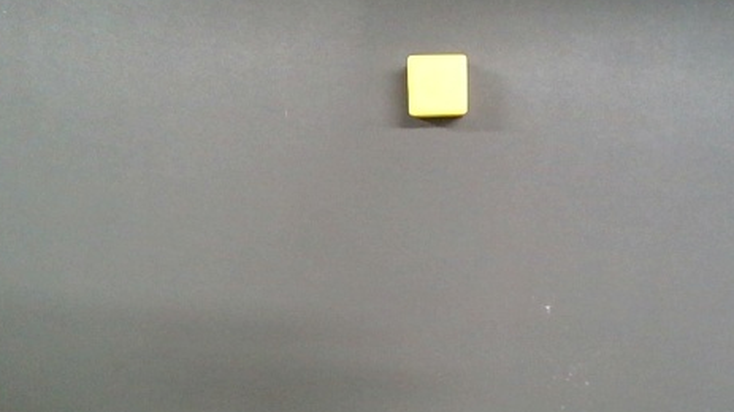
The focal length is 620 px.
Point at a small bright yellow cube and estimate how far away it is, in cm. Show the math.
Pixel: (436, 75)
Endpoints: (437, 54), (437, 116)
Size in pixels = 116 − 54 = 62 px
Actual size ≈ 5.1 cm
Depth = focal length × actual size / size in pixels = 620 × 5.1 / 62 = 51.0 cm
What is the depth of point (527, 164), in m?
0.571
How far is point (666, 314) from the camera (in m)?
0.584
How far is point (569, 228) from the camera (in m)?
0.578
